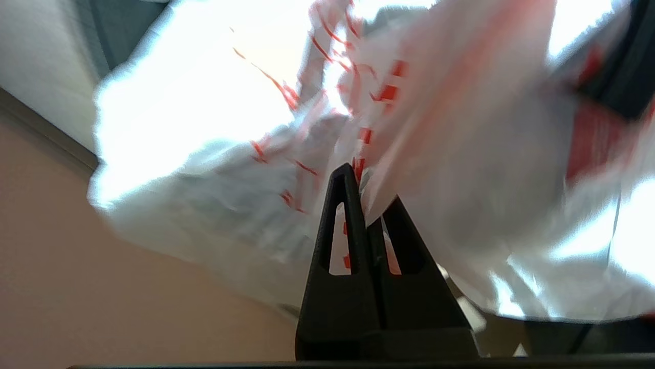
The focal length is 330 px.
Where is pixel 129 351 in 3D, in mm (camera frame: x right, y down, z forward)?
(-269, 220, 454)

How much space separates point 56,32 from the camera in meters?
0.465

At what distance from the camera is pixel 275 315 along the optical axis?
58.4 cm

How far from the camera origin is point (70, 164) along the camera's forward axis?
558 mm

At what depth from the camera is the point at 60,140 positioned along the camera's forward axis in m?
0.560

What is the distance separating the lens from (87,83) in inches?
19.53

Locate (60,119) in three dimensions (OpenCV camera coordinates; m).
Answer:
(-0.433, -0.118, 0.540)

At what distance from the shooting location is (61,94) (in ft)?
1.690

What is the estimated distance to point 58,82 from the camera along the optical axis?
0.506m

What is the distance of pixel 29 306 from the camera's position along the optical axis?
434mm

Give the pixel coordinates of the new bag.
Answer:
(204, 128)
